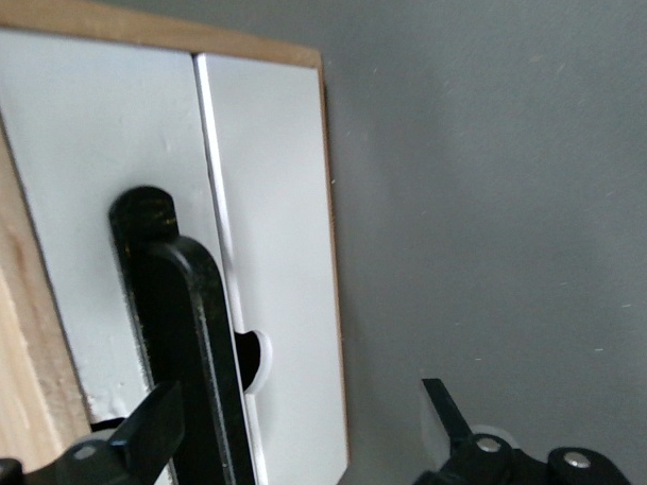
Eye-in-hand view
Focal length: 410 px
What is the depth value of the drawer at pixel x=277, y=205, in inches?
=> 9.4 inches
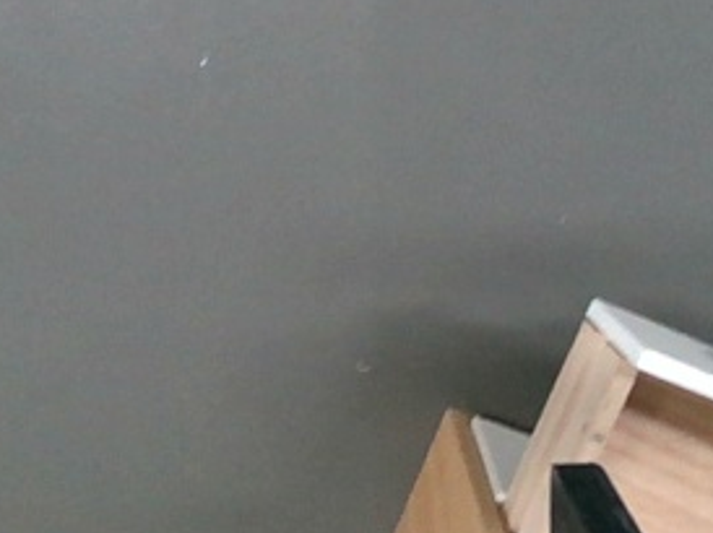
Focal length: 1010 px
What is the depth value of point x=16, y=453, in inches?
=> 24.5 inches
